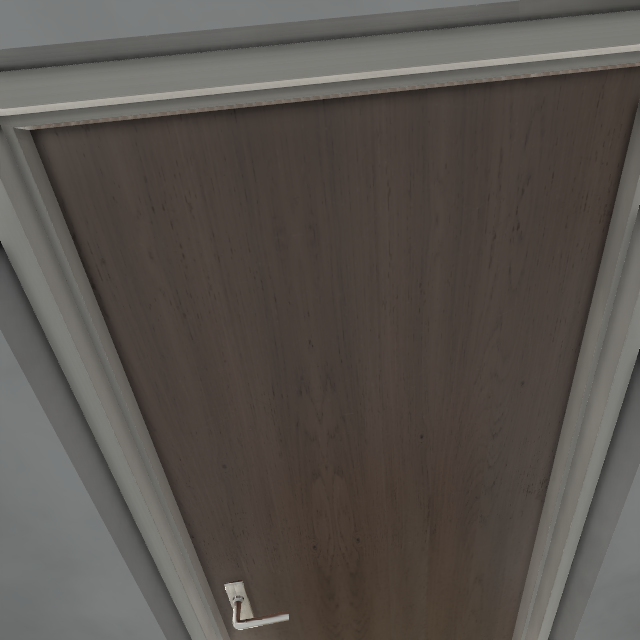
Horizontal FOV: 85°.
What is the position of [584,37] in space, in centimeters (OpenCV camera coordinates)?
(28.1, -30.0, 37.1)

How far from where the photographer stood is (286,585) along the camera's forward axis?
0.810 m

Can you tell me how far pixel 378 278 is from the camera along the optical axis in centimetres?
52.6

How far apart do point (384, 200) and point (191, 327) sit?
0.337 m

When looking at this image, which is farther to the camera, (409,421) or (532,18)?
(409,421)

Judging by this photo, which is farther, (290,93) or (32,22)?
(290,93)

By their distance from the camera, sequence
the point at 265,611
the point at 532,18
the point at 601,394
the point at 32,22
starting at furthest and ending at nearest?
the point at 265,611, the point at 601,394, the point at 532,18, the point at 32,22

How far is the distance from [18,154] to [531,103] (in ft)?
2.039

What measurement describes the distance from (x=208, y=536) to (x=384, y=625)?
57.4cm

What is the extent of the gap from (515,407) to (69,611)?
2.812 feet

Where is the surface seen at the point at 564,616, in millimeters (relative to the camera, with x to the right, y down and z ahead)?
(578, 702, 826)

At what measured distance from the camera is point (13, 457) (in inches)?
17.79

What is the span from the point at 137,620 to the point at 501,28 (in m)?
1.008

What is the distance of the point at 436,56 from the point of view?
1.198ft

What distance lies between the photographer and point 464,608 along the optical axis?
92.5cm

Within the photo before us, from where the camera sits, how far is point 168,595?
67.7 centimetres

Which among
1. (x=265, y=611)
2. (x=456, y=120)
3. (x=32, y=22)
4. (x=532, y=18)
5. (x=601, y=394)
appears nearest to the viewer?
(x=32, y=22)

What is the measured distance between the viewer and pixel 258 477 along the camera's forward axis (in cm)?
66.6

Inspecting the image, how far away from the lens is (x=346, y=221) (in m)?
0.488

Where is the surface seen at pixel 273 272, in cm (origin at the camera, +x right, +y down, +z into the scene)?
(-6.8, -6.9, 50.7)

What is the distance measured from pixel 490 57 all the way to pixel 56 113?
1.547 ft

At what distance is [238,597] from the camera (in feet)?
2.613

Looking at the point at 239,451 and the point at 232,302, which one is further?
the point at 239,451
